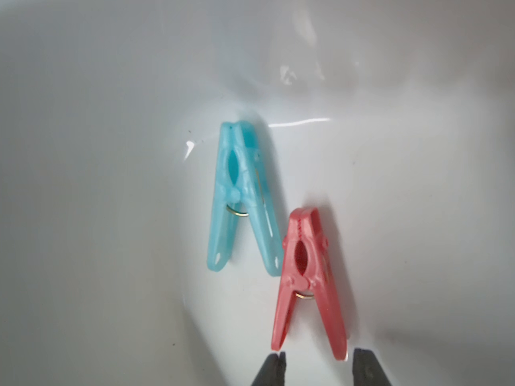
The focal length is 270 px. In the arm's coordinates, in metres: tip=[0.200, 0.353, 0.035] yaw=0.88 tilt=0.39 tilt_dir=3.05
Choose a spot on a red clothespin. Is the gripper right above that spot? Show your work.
Red clothespin: pixel (307, 273)
Where the gripper would land: (316, 330)
Error right in the picture ≈ -0.002 m
Error up in the picture ≈ 0.027 m
Picture right, in the arm's axes = (cos(yaw), sin(yaw)) = (cos(0.88), sin(0.88)) = (0.637, 0.771)
Picture up, in the arm's axes = (-sin(yaw), cos(yaw)) = (-0.771, 0.637)
Move = error right × picture right + error up × picture up = -0.002 × (0.637, 0.771) + 0.027 × (-0.771, 0.637) = (-0.022, 0.016) m
Target = tip + move = (0.200, 0.353) + (-0.022, 0.016) = (0.178, 0.369) m
Distance to move = √((-0.022)² + 0.016²) = 0.027 m
Lined up (within 0.02 m)? 0.027 ≥ 0.02, so no
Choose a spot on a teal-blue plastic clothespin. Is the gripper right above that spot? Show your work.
Teal-blue plastic clothespin: pixel (241, 187)
Where the gripper would land: (316, 330)
Error right in the picture ≈ -0.027 m
Error up in the picture ≈ 0.055 m
Picture right, in the arm's axes = (cos(yaw), sin(yaw)) = (cos(0.88), sin(0.88)) = (0.637, 0.771)
Picture up, in the arm's axes = (-sin(yaw), cos(yaw)) = (-0.771, 0.637)
Move = error right × picture right + error up × picture up = -0.027 × (0.637, 0.771) + 0.055 × (-0.771, 0.637) = (-0.060, 0.014) m
Target = tip + move = (0.200, 0.353) + (-0.060, 0.014) = (0.140, 0.367) m
Distance to move = √((-0.060)² + 0.014²) = 0.062 m
Lined up (within 0.02 m)? 0.062 ≥ 0.02, so no
